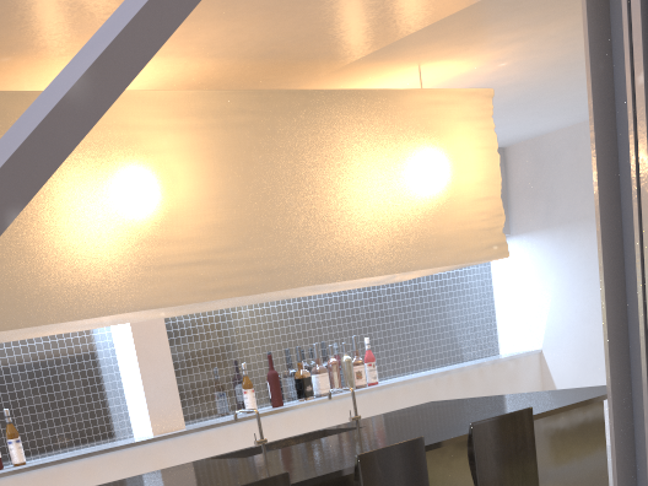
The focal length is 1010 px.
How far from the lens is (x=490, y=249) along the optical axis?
3.00 m

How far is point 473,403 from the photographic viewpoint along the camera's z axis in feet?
10.2

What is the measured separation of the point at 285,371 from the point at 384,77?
4.17 ft

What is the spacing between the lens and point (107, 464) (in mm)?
3158

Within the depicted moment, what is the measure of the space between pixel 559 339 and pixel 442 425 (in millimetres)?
2011

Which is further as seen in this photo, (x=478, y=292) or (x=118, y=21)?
(x=478, y=292)

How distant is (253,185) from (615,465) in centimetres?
102

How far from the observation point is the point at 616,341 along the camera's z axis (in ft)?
6.90

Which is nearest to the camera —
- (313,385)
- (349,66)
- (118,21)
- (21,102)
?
(118,21)

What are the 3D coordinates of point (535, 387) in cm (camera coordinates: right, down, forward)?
(92, 58, 455)

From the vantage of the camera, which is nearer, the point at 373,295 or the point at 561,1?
the point at 561,1

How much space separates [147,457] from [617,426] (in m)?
1.67

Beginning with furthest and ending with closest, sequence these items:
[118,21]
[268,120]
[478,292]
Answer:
[478,292] → [268,120] → [118,21]

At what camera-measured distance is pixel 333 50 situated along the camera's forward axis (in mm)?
2653

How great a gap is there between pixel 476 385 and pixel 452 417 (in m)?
1.56

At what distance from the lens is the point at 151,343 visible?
136 inches

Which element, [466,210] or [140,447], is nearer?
[466,210]

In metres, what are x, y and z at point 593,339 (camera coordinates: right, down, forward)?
(1.10, 0.37, 4.40)

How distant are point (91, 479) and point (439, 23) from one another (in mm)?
1548

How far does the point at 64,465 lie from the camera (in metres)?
3.06

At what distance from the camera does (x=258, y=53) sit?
8.34 ft

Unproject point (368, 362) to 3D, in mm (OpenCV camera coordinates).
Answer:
(177, 428, 4079)

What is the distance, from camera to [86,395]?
3391mm
